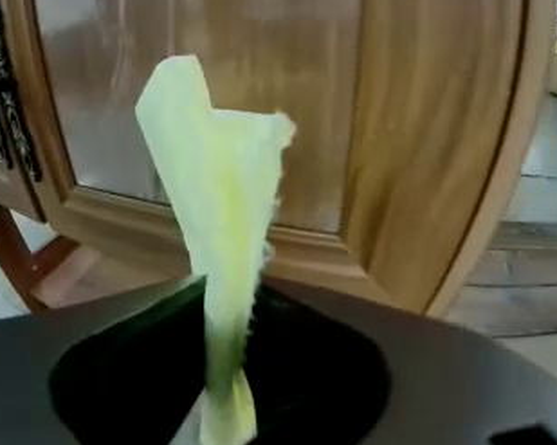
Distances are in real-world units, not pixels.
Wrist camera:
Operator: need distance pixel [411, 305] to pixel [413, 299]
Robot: That's roughly 0.4 centimetres.
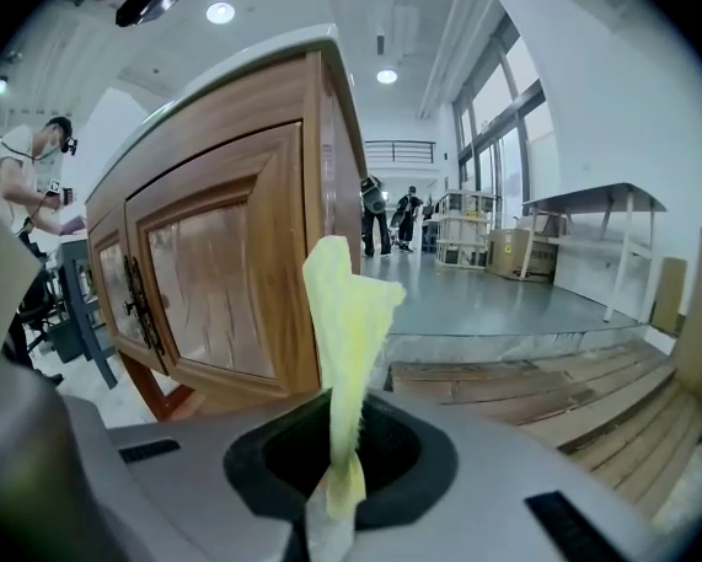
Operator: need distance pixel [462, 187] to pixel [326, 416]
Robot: That's roughly 555.1 centimetres.
